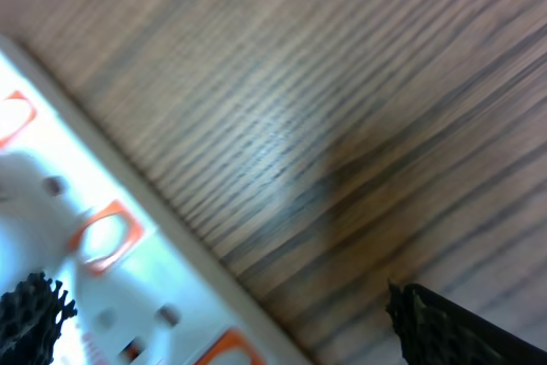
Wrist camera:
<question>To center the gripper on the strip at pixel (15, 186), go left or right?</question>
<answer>left</answer>
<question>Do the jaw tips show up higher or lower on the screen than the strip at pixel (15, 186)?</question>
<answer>lower</answer>
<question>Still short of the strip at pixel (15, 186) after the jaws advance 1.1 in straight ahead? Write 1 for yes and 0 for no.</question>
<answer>0</answer>
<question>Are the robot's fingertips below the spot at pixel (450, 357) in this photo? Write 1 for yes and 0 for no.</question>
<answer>0</answer>
